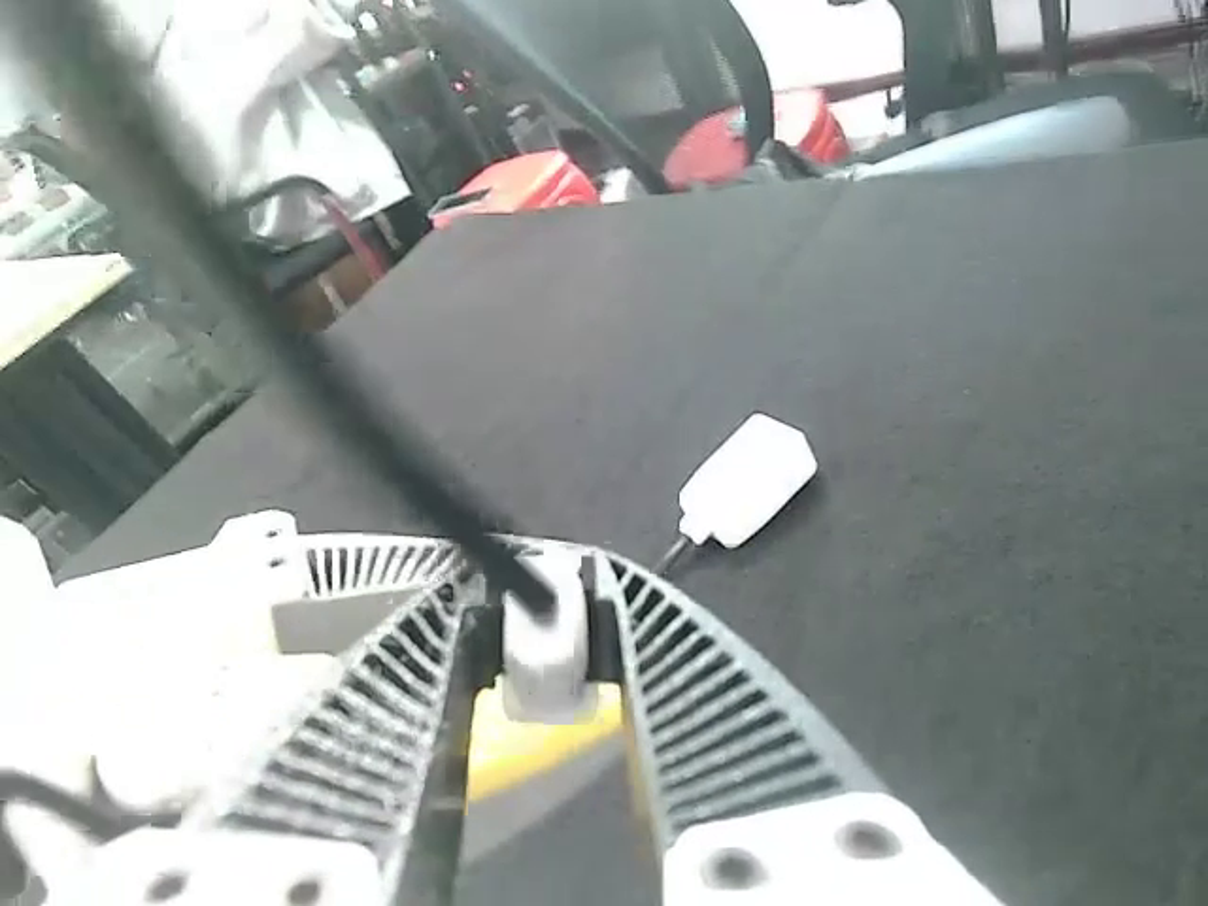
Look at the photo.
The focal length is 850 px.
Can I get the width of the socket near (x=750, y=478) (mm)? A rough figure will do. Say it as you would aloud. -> thirty-three millimetres
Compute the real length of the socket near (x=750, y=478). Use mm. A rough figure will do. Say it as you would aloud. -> fifty-nine millimetres
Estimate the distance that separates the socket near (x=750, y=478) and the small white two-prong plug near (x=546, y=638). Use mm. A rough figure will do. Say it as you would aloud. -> two hundred twelve millimetres
